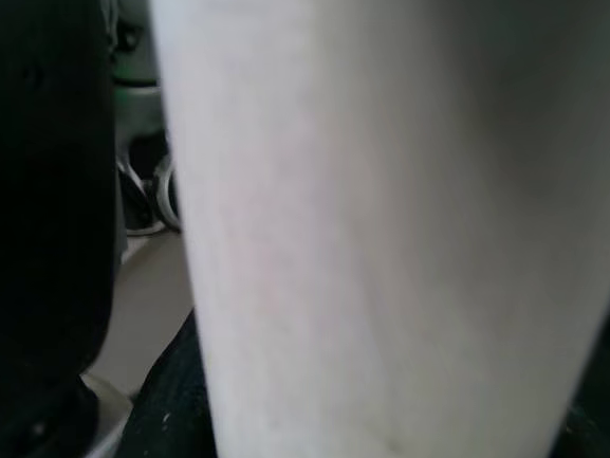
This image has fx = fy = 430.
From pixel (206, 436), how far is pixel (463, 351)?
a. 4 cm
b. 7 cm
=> a. 4 cm
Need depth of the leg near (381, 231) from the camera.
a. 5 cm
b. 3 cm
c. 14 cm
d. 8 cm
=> a. 5 cm
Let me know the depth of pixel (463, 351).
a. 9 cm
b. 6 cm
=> b. 6 cm
